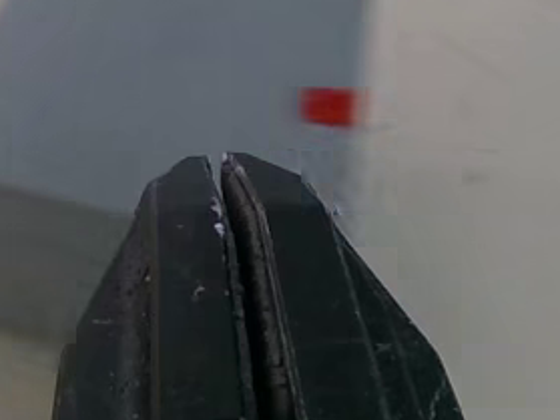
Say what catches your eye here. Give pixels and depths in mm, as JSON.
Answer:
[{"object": "lid", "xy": [173, 39], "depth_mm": 146}]

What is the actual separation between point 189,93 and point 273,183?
6.1cm

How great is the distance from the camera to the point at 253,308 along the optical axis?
0.231 ft

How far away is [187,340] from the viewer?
64 millimetres

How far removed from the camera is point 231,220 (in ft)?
0.266

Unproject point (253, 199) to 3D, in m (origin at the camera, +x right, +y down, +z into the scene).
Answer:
(-0.003, -0.001, 0.079)

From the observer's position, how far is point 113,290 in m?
0.072

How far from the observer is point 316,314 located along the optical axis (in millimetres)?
68

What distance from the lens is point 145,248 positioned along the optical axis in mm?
74

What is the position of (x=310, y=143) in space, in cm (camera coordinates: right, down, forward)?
(0.5, -1.2, 13.8)

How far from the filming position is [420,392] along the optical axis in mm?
66

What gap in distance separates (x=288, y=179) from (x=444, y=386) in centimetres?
2.6

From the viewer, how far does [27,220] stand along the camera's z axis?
0.128 metres

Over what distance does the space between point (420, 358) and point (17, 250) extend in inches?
3.49
